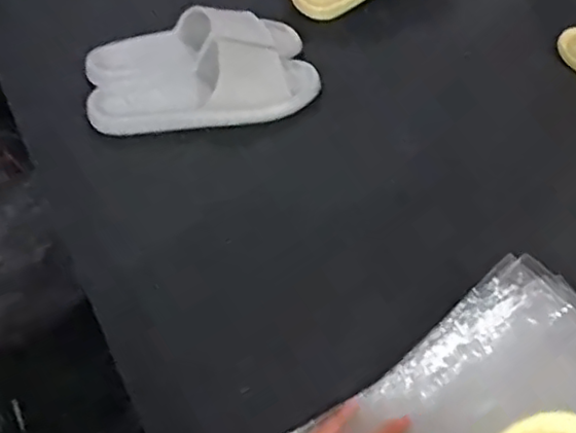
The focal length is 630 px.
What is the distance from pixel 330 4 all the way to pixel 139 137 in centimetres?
39.0

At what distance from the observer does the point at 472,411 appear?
48.8 cm

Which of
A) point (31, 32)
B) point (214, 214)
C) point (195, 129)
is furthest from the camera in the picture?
point (31, 32)

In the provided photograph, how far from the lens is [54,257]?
3.030ft

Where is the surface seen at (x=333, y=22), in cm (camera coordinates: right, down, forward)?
(7.1, -30.6, 97.5)

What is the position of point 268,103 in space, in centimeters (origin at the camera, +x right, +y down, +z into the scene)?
(-2.2, -13.8, 77.6)

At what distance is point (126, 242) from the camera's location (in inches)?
34.28

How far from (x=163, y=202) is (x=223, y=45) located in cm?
21.3

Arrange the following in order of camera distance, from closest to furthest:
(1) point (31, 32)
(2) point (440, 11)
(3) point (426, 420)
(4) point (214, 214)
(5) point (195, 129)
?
(3) point (426, 420), (5) point (195, 129), (4) point (214, 214), (2) point (440, 11), (1) point (31, 32)

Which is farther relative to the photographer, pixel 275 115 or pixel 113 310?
pixel 113 310

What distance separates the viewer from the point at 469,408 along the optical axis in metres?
0.490

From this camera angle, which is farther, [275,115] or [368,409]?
[275,115]

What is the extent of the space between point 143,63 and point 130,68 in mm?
18

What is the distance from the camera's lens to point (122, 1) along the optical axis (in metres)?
1.130

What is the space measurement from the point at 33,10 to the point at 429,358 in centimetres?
95.6

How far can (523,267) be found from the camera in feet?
1.815

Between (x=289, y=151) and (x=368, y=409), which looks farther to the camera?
(x=289, y=151)

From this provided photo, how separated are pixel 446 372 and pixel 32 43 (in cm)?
94.4

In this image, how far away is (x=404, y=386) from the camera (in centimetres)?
51.5

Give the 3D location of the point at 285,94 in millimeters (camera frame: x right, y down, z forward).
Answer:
(-2, -153, 791)

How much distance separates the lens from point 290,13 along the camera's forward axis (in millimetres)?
990

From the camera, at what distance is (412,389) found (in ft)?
1.680

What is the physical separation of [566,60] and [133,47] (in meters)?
0.599
